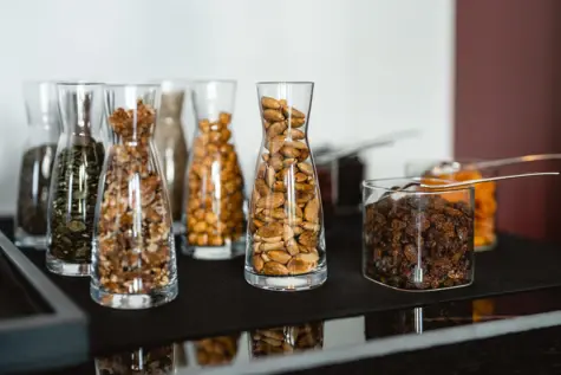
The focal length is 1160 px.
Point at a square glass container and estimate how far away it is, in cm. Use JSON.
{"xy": [417, 234], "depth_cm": 97.3}
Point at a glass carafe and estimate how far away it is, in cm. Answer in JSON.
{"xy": [132, 208], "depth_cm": 91.5}
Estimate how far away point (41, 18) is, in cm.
125.2
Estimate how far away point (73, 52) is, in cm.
127.1
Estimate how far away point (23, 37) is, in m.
1.246
